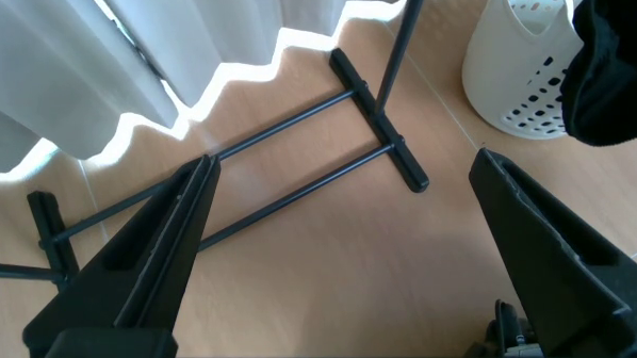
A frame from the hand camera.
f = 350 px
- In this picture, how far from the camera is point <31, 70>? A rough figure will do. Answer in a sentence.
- The depth of point <31, 70> is 0.58 m.
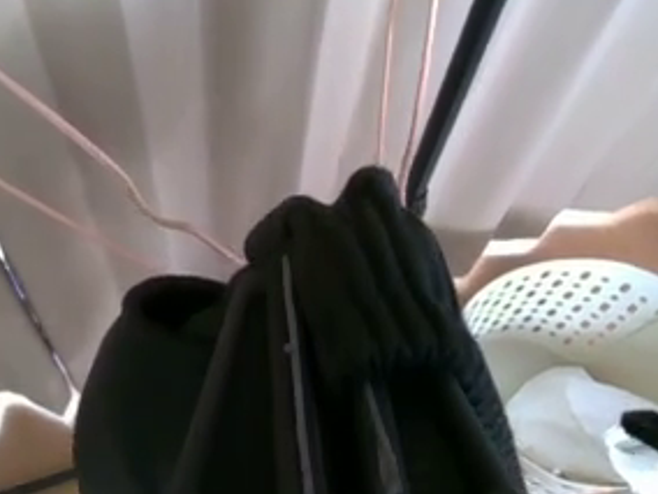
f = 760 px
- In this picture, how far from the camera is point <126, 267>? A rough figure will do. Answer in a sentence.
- The depth of point <126, 267> is 1.16 m.
